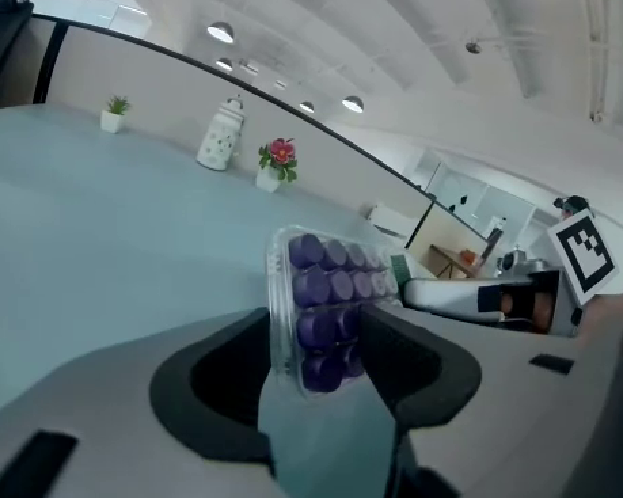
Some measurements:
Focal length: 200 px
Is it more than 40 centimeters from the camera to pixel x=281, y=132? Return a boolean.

true

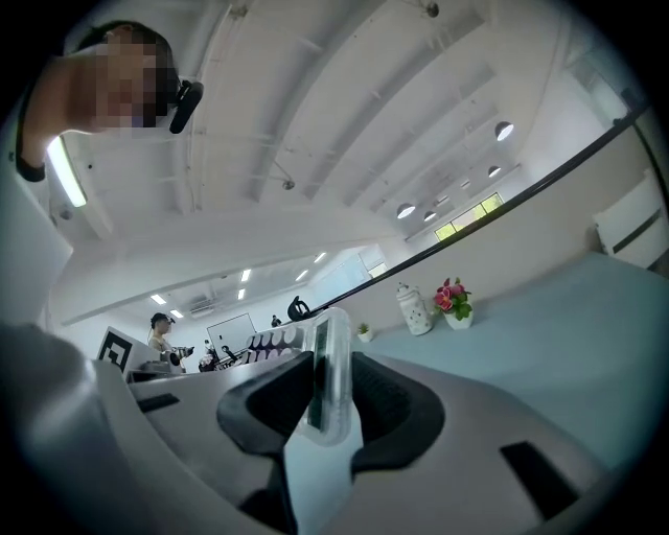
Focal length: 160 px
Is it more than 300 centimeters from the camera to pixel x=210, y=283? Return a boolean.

true

